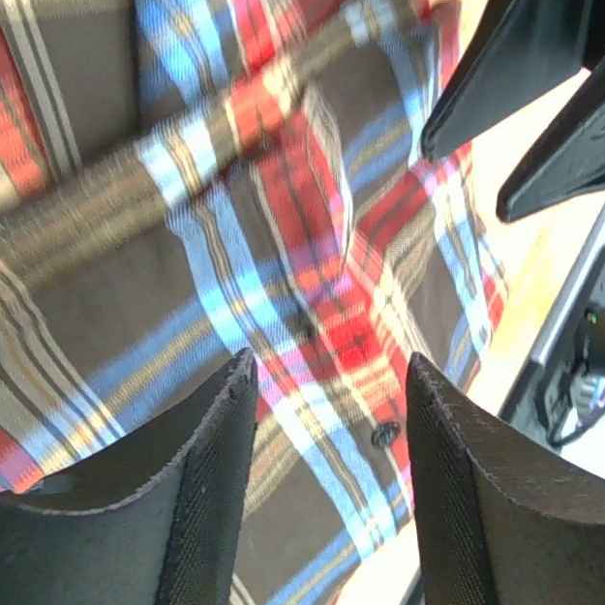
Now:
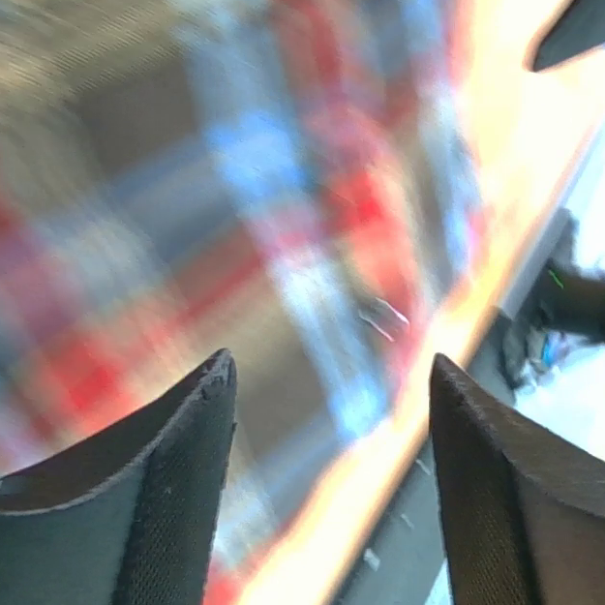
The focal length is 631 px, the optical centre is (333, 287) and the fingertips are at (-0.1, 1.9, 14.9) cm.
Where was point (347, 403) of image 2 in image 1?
[360, 525]
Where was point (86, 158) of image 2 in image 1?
[75, 355]
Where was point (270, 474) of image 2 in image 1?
out of view
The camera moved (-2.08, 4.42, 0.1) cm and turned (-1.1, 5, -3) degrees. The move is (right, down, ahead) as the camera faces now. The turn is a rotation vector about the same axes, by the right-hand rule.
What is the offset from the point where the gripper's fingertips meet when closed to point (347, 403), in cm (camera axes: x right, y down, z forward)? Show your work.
Same point in image 1: (360, 525)
Lens distortion: small
Without the rotation = (360, 525) rotated by (1.1, -5, 3) degrees = (293, 511)
Disparity in y = 511 - 403 = 108 px
Pixels from centre = 511 - 287 = 224 px
Depth = (focal length * move down - pixels from centre * move ahead) / disparity = (631 * 4.42 - 224 * 0.1) / 108 = (2789.02 - 22.4) / 108 = 2766.62 / 108 = 25.6 cm
Right of the camera = (x - centre x) * depth / focal length = (347 - 333) * 25.6 / 631 = 0.6 cm
Down from the camera = (y - centre y) * depth / focal length = (403 - 287) * 25.6 / 631 = 4.7 cm
Offset = (right, down, depth) - fingertips = (0.6, 4.7, 25.6) - (-0.1, 1.9, 14.9) = (0.7, 2.8, 10.7) cm
Between the fingers? no
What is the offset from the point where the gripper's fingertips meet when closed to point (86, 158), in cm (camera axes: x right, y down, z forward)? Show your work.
Same point in image 1: (75, 355)
Lens distortion: small
Without the rotation = (75, 355) rotated by (1.1, -5, 3) degrees = (6, 330)
Disparity in y = 330 - 158 = 172 px
Pixels from centre = 330 - 287 = 43 px
Depth = (focal length * move down - pixels from centre * move ahead) / disparity = (631 * 4.42 - 43 * 0.1) / 172 = (2789.02 - 4.3) / 172 = 2784.72 / 172 = 16.2 cm
Right of the camera = (x - centre x) * depth / focal length = (86 - 333) * 16.2 / 631 = -6.3 cm
Down from the camera = (y - centre y) * depth / focal length = (158 - 287) * 16.2 / 631 = -3.3 cm
Offset = (right, down, depth) - fingertips = (-6.3, -3.3, 16.2) - (-0.1, 1.9, 14.9) = (-6.2, -5.2, 1.3) cm
Between the fingers? no
